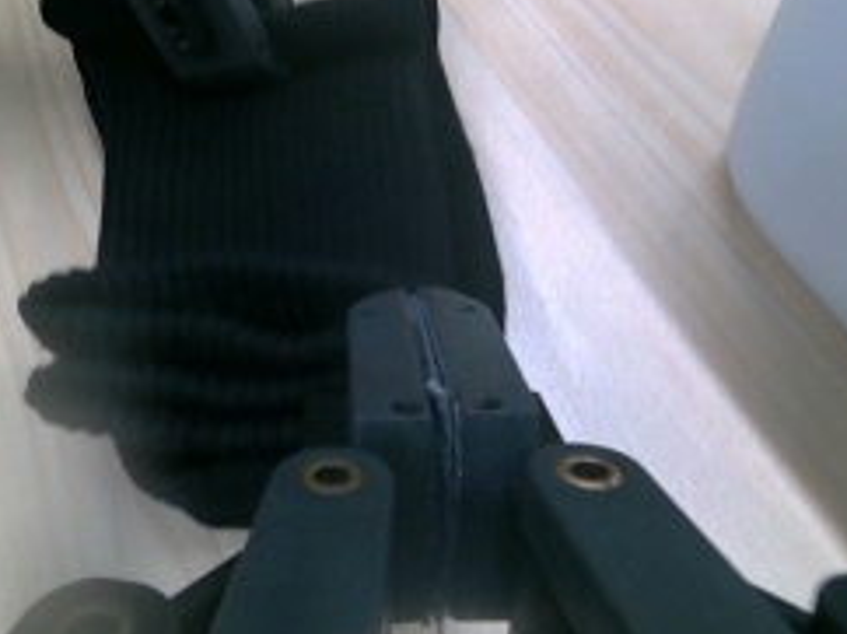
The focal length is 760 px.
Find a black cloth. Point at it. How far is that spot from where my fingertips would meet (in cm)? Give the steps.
Where the fingertips would meet: at (405, 352), depth ≈ 11.2 cm
Black cloth: at (299, 201), depth ≈ 16.3 cm
Forward = object depth - fingertip depth = 16.3 - 11.2 = 5.1 cm
Right of the fingertips ≈ -1.9 cm
Down from the fingertips ≈ -2.9 cm
Total distance = √(forward² + right² + down²) = √(5.1² + (-1.9)² + (-2.9)²) = 6.2 cm
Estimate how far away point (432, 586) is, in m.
0.07
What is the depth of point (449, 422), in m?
0.07
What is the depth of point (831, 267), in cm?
14.5
